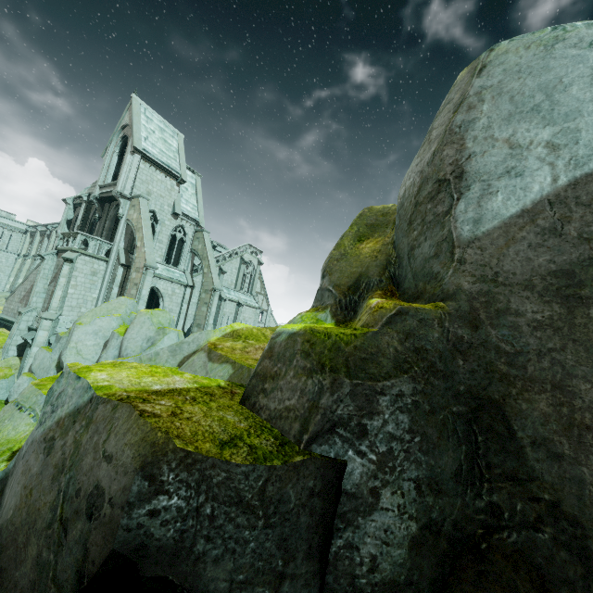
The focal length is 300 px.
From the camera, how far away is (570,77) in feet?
7.38

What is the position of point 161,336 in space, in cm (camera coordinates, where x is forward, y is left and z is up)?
(1686, 767, -229)

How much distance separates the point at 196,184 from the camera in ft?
107

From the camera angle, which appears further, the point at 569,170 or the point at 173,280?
the point at 173,280

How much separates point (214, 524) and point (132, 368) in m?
1.40

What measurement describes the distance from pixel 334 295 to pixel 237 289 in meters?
35.6

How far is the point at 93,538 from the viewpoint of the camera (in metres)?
1.33

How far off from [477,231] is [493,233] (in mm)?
104

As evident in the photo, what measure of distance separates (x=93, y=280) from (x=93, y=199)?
7.89 meters

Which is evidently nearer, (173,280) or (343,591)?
(343,591)

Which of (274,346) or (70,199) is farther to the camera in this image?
(70,199)

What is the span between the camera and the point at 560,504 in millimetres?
1618

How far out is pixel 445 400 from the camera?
6.49ft

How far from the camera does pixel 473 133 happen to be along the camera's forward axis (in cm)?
251

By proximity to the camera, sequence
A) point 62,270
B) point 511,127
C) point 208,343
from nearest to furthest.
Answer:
point 511,127, point 208,343, point 62,270

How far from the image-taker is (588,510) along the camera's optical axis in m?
1.54

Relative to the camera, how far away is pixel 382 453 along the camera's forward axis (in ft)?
6.09

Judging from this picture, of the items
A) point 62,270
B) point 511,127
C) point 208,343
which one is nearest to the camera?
point 511,127

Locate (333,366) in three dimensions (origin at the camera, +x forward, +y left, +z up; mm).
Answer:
(1923, -237, -454)

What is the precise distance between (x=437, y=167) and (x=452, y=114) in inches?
22.0

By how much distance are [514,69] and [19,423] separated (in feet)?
19.8

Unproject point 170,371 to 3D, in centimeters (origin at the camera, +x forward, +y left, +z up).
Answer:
(258, 110, -65)

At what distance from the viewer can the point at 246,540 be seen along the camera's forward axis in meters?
1.49
